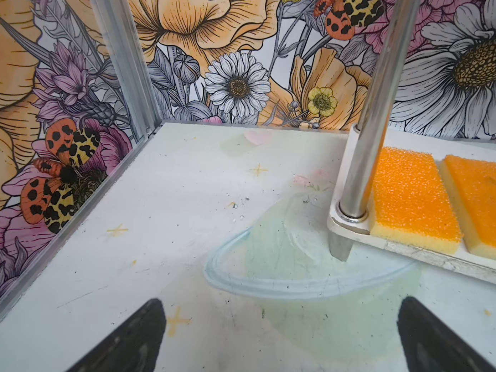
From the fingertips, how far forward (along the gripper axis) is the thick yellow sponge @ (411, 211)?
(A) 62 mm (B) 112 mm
B
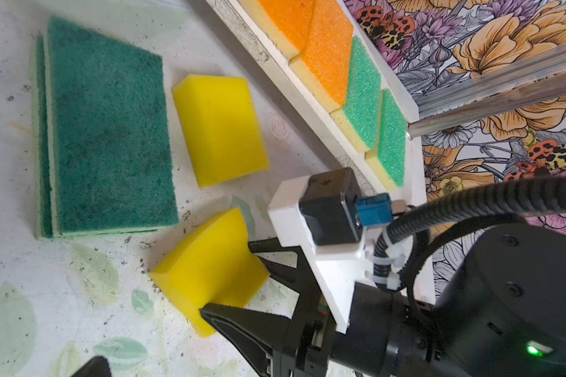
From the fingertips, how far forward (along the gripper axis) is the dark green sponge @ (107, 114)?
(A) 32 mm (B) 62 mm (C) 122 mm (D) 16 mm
C
